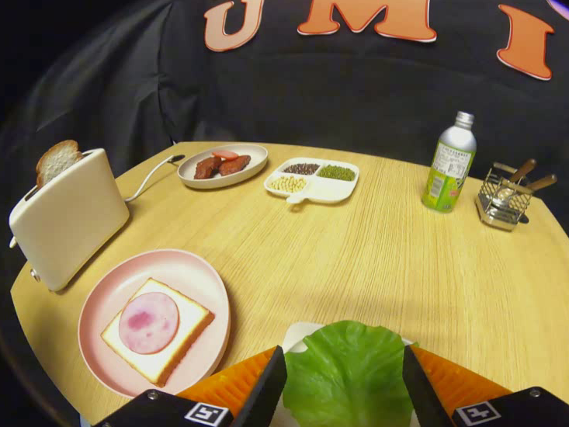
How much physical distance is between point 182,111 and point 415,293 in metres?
1.172

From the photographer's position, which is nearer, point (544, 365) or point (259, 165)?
point (544, 365)

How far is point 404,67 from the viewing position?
1.642 feet

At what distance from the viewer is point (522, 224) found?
1.026 ft

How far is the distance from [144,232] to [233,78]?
0.695 metres

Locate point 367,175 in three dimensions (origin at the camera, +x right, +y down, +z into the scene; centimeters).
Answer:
(16.0, -9.1, 48.4)

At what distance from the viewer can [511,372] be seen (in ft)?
0.410

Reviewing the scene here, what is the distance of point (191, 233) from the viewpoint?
15.22 inches

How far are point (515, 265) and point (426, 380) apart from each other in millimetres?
312

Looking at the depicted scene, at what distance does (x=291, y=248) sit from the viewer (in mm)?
329

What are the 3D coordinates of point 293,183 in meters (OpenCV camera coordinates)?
(0.014, -0.061, 0.453)

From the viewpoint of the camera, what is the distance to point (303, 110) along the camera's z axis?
0.723 m

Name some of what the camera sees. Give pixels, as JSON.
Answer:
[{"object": "lettuce leaf", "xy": [348, 390]}, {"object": "toaster", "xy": [68, 220]}, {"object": "pink plate", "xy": [107, 301]}]

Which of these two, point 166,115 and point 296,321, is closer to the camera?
point 296,321

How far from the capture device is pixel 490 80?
392 millimetres

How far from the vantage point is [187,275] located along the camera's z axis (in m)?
0.283

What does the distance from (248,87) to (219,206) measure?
59.0 centimetres

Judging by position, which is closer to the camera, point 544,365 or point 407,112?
point 544,365
